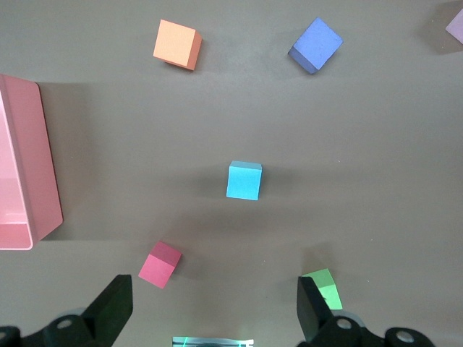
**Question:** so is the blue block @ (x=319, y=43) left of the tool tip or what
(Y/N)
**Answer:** N

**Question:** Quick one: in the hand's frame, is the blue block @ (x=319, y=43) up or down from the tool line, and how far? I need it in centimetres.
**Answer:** 25.2 centimetres up.

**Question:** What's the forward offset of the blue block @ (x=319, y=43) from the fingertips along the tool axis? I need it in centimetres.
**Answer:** Approximately 30.9 centimetres.

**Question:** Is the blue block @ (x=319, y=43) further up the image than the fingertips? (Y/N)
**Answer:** Y.

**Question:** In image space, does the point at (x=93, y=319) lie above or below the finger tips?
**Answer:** Below.

